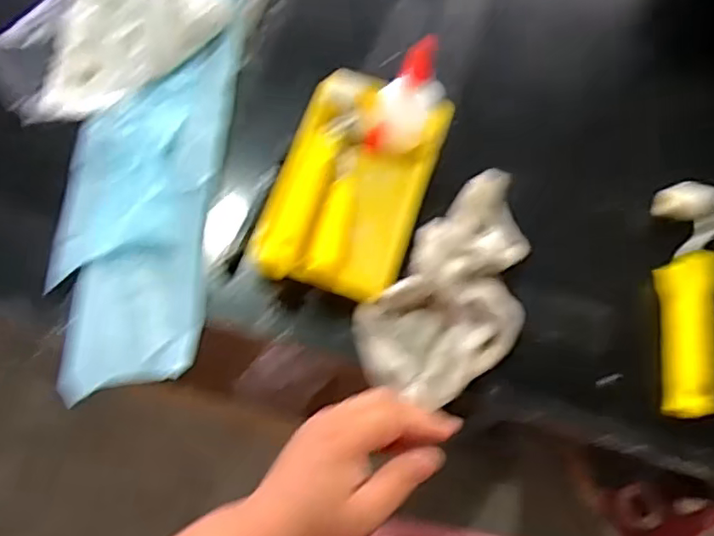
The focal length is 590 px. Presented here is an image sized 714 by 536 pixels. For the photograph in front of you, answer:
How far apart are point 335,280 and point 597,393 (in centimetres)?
24.2

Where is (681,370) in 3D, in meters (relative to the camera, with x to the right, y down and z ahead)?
(0.266, 0.084, 0.503)

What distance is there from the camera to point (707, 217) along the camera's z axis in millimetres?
550

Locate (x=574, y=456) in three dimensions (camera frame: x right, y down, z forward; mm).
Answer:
(411, 356, 1163)

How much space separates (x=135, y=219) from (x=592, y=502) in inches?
39.84

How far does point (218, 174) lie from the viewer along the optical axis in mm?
546

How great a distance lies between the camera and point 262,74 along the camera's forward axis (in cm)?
58.5

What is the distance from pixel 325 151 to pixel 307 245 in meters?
0.092

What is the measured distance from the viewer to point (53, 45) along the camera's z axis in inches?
22.11

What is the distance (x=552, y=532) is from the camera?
1.163 metres

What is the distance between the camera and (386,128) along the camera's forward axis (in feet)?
1.804

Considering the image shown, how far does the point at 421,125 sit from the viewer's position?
1.755 feet

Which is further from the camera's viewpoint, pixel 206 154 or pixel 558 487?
pixel 558 487

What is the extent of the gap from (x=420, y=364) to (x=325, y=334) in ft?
0.280

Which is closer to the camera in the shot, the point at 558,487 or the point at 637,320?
the point at 637,320

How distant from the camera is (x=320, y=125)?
0.536 metres

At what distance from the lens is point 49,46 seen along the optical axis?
55.7 centimetres

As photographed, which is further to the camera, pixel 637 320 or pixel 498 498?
pixel 498 498

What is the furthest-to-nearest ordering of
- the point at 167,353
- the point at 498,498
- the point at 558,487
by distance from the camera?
the point at 498,498 → the point at 558,487 → the point at 167,353

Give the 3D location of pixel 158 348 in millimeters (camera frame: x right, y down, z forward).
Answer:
(-163, 66, 486)

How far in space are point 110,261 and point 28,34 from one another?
23.6 centimetres

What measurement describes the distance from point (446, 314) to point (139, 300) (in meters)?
0.255

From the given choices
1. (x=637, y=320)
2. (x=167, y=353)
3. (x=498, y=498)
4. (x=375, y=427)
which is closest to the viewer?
(x=375, y=427)
